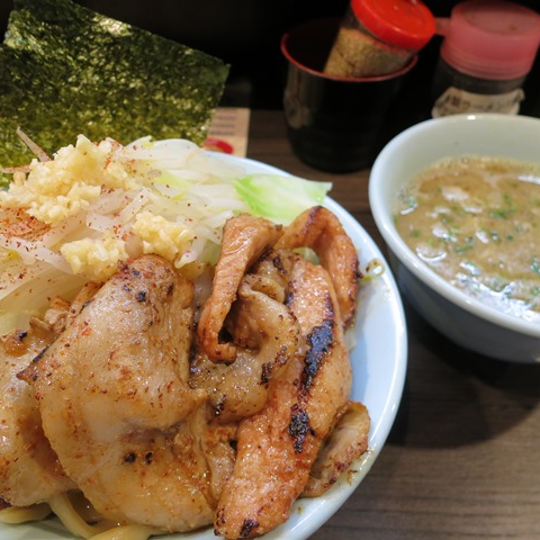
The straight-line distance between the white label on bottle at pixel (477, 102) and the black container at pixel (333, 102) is 8.3 centimeters.
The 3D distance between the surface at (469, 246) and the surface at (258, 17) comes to 20.8 centimeters.
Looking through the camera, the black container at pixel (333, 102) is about 35.8 centimeters away.
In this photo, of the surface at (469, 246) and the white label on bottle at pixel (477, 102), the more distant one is the white label on bottle at pixel (477, 102).
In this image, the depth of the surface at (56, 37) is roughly 31.6 centimeters.
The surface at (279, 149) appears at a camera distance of 40.3 centimeters.
